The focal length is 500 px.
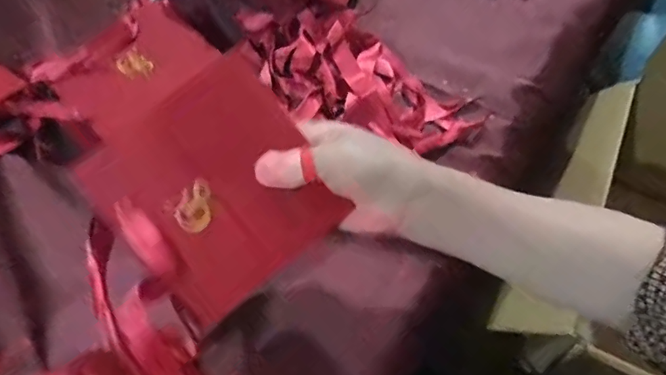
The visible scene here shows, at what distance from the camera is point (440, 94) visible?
0.509 metres

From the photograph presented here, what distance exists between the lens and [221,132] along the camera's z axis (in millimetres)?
334

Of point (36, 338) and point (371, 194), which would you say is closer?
point (371, 194)

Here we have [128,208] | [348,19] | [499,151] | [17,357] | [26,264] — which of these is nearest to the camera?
[128,208]

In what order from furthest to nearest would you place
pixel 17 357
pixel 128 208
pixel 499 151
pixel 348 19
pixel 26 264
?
1. pixel 348 19
2. pixel 499 151
3. pixel 26 264
4. pixel 17 357
5. pixel 128 208

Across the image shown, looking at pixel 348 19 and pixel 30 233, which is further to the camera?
pixel 348 19

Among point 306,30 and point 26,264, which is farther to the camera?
point 306,30

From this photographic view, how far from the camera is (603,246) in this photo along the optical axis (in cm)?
35.3

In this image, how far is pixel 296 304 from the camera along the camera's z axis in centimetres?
39.1

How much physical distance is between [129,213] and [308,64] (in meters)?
0.258

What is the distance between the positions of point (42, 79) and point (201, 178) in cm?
24.6

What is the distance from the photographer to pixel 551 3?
0.575 m

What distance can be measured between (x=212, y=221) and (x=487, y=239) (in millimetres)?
196

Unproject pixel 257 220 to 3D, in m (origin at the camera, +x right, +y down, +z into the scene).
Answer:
(-0.053, 0.023, 0.348)

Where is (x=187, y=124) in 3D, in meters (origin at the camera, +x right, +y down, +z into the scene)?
(-0.096, -0.042, 0.329)

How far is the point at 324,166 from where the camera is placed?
1.087ft

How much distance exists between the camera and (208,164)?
337 millimetres

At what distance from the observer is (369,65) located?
507 millimetres

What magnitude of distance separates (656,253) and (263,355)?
290 mm

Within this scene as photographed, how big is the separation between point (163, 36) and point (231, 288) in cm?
27.7

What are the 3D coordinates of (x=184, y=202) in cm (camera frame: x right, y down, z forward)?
(-10.0, 1.0, 33.6)

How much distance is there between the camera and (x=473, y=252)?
0.366 metres

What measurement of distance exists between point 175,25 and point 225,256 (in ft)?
0.898
